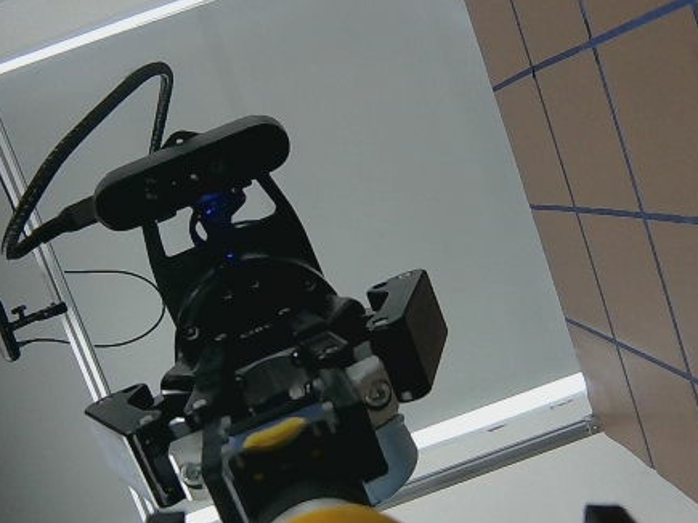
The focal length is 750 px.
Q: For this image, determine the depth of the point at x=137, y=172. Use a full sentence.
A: The estimated depth of the point at x=137, y=172 from the camera is 0.30 m.
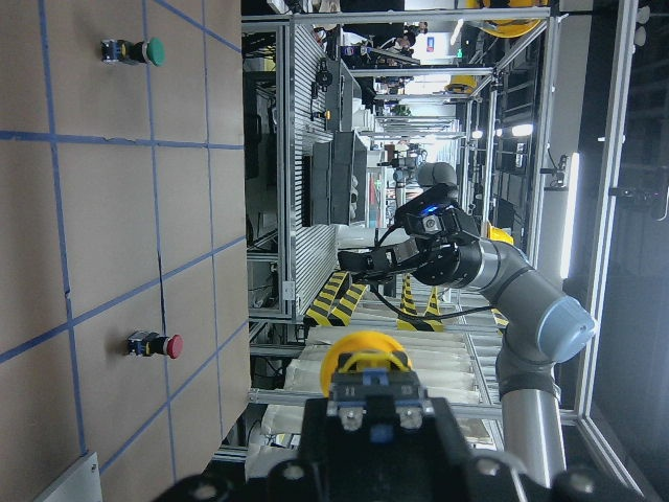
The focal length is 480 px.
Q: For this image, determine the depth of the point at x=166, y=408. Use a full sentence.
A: The estimated depth of the point at x=166, y=408 from the camera is 0.91 m.
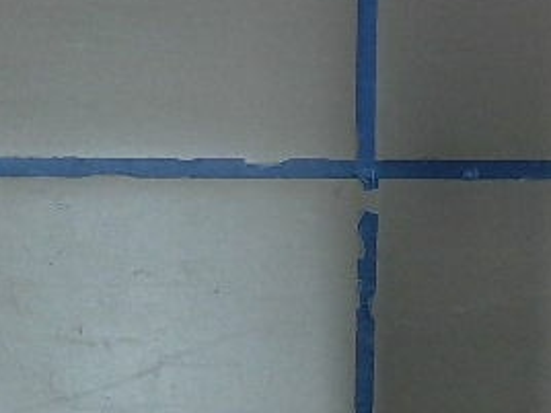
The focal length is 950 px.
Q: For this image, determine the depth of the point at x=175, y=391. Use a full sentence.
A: The estimated depth of the point at x=175, y=391 from the camera is 0.51 m.
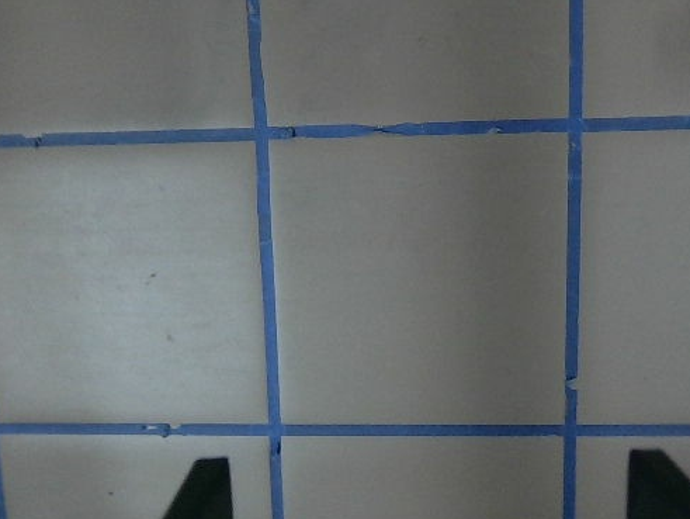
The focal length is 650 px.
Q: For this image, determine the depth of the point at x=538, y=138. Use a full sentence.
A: The estimated depth of the point at x=538, y=138 from the camera is 0.48 m.
